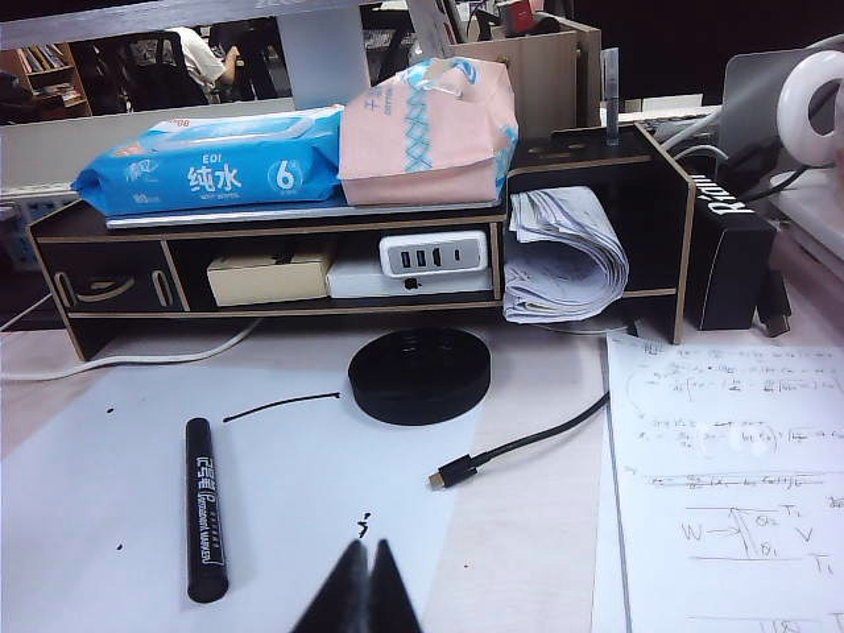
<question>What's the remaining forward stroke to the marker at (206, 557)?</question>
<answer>120 millimeters.</answer>
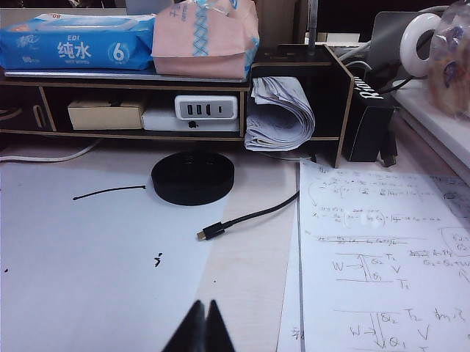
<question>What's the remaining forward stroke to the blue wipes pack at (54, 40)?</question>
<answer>343 millimeters.</answer>
